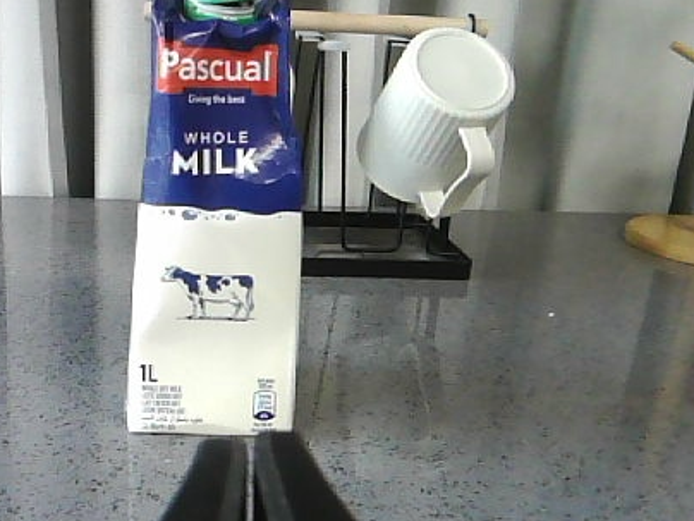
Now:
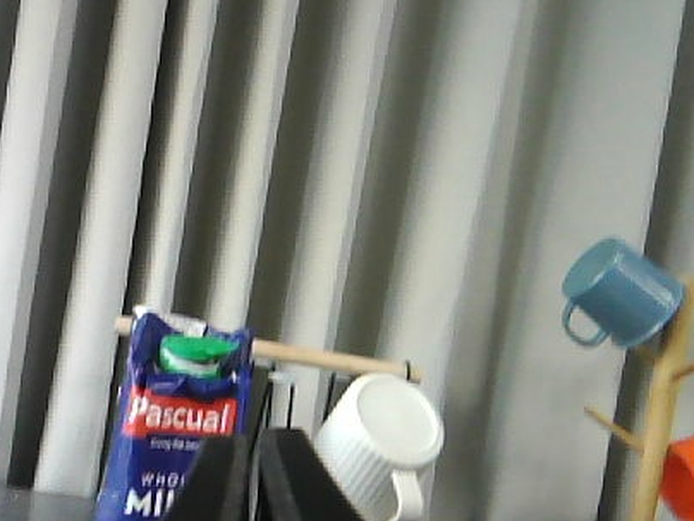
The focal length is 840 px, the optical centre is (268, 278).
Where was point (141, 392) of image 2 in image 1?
[170, 45]
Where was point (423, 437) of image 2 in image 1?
[492, 88]
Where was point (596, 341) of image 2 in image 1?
out of view
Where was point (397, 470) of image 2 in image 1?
[465, 125]
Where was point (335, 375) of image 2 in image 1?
[392, 41]
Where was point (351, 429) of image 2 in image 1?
[413, 87]
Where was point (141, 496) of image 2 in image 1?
[187, 156]
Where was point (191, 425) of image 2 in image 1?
[231, 78]
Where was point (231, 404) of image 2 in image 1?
[272, 52]
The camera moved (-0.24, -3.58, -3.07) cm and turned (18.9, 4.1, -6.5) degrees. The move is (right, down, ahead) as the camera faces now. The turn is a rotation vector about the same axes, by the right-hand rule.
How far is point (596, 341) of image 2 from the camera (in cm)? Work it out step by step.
Match in image 1: out of view, so can't triangulate
Depth by eye ≈ 76.5 cm
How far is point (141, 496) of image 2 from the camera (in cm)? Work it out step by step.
Match in image 1: (187, 156)
Lens distortion: small
Without the rotation = (187, 156) rotated by (-18.9, -4.1, 6.5) degrees = (123, 423)
Shift in y = 423 - 496 = -73 px
Pixels from centre = 423 - 278 = 145 px
Depth = (focal length * move down - pixels from centre * move ahead) / shift = (840 * (-3.58) - 145 * (-3.07)) / (-73) = (-3007.2 - (-445.15)) / (-73) = -2562.05 / (-73) = 35.1 cm
